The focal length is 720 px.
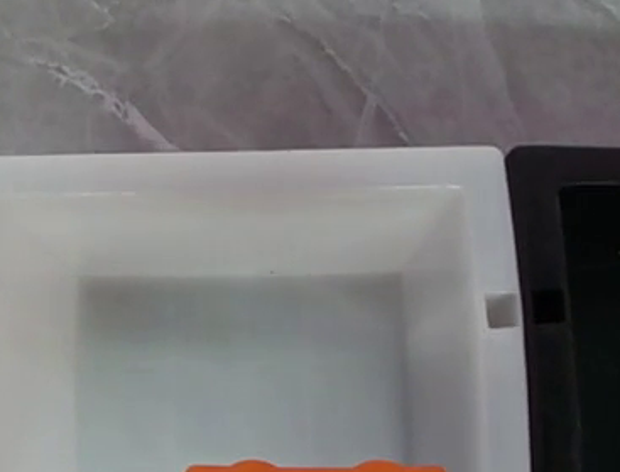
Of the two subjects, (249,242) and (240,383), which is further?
(240,383)

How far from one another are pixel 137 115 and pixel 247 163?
0.099 metres

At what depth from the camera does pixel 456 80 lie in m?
0.235

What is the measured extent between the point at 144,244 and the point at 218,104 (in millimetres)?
72

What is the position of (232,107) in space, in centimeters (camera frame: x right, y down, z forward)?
(-2.6, -4.2, 22.9)

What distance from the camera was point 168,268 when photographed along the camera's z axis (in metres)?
0.197

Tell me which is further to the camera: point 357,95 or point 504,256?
point 357,95

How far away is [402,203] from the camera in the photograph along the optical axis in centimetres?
14.7

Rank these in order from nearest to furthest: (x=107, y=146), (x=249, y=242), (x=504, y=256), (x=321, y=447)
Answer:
(x=504, y=256) → (x=249, y=242) → (x=321, y=447) → (x=107, y=146)

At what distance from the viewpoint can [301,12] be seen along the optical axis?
0.784 feet

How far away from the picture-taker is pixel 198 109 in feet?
0.749

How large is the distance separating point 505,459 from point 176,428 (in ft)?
0.346

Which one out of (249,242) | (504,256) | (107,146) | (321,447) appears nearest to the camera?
(504,256)

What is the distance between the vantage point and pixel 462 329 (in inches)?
5.76

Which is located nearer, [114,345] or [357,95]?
[114,345]

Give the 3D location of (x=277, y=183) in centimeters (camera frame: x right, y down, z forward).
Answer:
(-0.7, -1.1, 14.3)

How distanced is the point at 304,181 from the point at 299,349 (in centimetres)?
7.8

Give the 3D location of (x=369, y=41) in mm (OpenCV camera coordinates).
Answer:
(20, -67, 237)

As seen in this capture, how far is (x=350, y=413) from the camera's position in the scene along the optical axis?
203mm

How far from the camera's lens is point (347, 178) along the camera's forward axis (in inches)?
5.62

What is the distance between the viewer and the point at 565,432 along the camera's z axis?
129mm

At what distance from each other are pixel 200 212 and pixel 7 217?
4.3cm

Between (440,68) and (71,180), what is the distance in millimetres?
142
